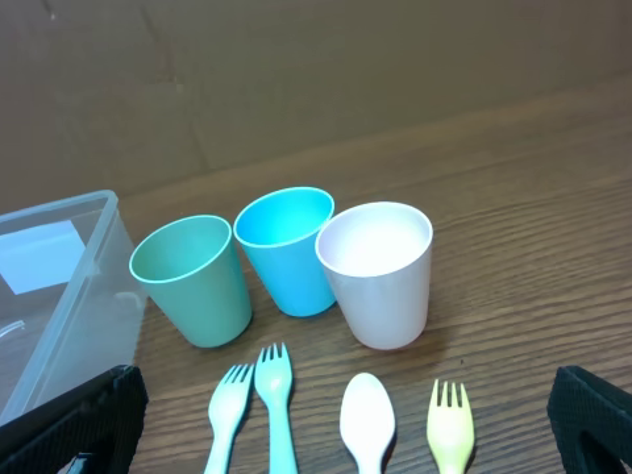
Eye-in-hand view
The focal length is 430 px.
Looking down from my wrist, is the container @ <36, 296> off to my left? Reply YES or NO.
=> YES.
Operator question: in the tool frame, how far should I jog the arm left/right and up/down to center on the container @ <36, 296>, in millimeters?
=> 293 millimeters to the left, then 150 millimeters down.
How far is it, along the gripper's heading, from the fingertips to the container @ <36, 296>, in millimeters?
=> ~269 millimeters.
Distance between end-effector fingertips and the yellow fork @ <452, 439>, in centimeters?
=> ~16.9 centimeters.
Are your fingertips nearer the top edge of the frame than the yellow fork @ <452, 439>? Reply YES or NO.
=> YES.
